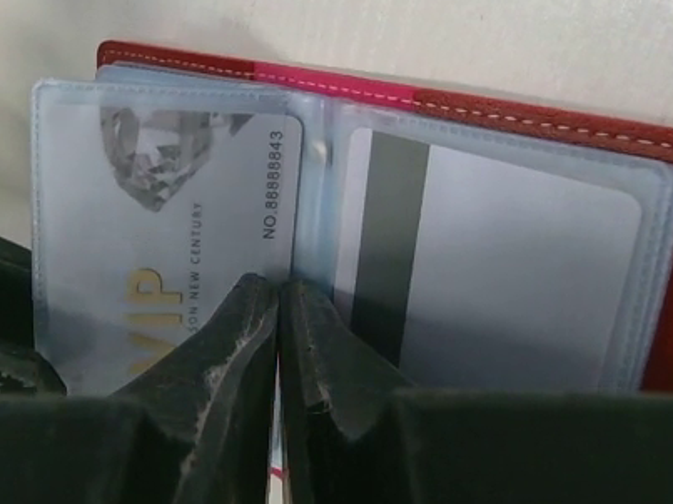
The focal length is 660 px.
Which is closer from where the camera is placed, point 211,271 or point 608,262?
point 608,262

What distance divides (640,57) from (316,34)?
6.4 centimetres

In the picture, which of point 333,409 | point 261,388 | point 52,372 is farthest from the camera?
point 52,372

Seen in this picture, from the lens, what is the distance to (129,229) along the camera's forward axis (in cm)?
14.4

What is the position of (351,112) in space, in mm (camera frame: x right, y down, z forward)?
(3, -28, 131)

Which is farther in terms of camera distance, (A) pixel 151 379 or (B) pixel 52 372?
(B) pixel 52 372

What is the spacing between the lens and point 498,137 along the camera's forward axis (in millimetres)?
114

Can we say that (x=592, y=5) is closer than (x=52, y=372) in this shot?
Yes

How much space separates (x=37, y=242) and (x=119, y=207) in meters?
0.021

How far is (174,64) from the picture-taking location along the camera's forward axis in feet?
0.538

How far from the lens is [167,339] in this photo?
15.3cm

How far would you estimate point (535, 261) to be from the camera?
0.374 ft

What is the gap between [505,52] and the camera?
0.115 m

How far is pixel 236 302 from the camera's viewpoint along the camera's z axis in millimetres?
120

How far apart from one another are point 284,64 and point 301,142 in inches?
0.77

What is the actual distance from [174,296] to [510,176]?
0.261ft

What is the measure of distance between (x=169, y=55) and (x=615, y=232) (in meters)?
0.115

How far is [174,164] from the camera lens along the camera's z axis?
141 millimetres

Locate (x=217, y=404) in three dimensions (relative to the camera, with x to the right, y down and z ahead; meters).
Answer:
(-0.014, 0.017, 0.075)

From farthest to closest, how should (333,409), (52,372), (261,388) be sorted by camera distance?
(52,372)
(261,388)
(333,409)

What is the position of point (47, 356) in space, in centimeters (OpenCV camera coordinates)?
(-6.7, 2.4, 14.9)

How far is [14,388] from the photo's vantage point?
5.20 inches

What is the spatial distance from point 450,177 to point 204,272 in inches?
2.39
